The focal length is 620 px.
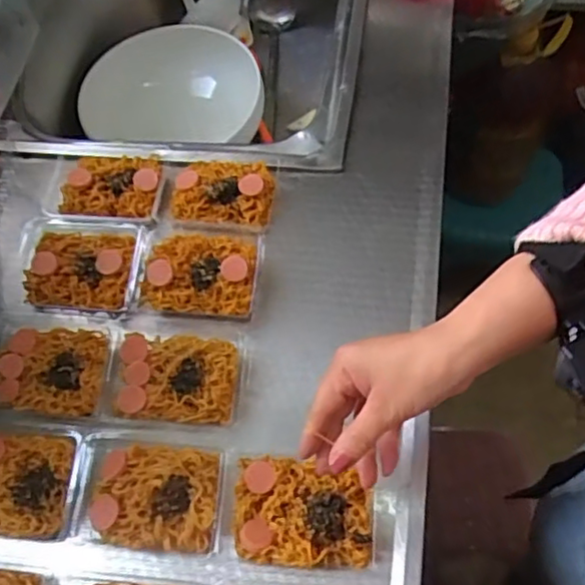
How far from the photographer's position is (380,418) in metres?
0.38

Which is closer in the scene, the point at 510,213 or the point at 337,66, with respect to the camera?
the point at 337,66

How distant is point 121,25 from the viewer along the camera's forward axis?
924 millimetres

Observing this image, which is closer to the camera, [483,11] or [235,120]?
[483,11]

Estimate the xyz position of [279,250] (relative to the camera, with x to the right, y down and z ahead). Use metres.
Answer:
(-0.012, -0.038, 0.577)

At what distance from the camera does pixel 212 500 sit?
45.8 cm

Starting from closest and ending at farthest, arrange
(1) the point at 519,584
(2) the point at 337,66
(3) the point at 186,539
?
(3) the point at 186,539, (2) the point at 337,66, (1) the point at 519,584

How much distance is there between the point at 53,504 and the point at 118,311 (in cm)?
16.6

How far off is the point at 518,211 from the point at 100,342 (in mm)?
917

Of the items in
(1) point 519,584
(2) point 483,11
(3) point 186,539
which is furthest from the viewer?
(1) point 519,584

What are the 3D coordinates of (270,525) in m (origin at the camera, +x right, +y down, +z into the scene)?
(-0.016, 0.169, 0.452)

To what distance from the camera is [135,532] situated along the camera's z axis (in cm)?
45.3

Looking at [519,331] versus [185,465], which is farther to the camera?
[185,465]

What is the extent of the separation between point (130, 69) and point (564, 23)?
61.1 centimetres

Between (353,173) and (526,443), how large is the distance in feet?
2.67

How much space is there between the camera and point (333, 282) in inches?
21.81

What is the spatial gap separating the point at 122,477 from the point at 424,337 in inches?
9.96

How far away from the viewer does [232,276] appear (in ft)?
1.75

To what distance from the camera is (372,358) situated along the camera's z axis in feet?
1.25

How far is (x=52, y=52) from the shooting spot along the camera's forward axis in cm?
80.4

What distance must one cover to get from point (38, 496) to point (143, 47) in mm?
634

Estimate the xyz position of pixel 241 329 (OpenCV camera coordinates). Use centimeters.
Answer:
(-4.3, 3.1, 53.1)

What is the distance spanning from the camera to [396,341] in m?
0.38
